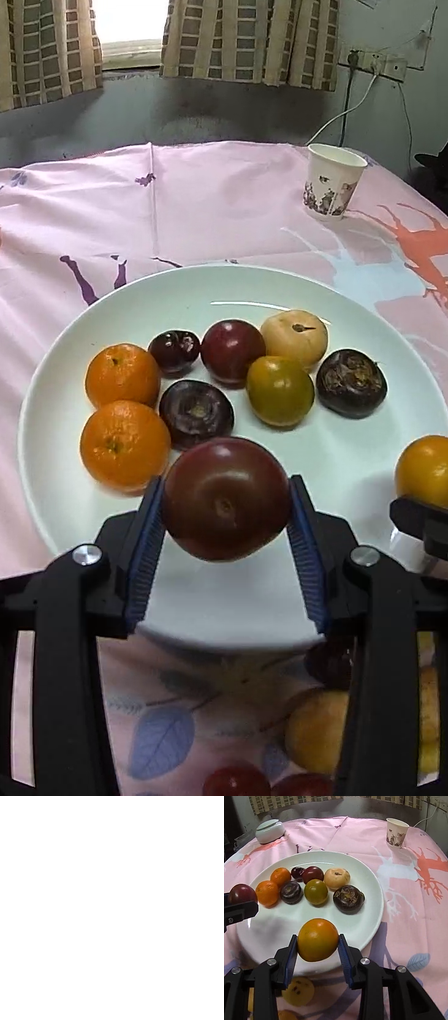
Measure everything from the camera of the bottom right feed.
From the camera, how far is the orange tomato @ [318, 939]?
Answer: about 102 mm
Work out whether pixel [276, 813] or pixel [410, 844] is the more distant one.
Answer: pixel [276, 813]
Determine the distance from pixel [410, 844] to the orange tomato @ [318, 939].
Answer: about 432 mm
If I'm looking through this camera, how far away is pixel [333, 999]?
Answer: about 128 mm
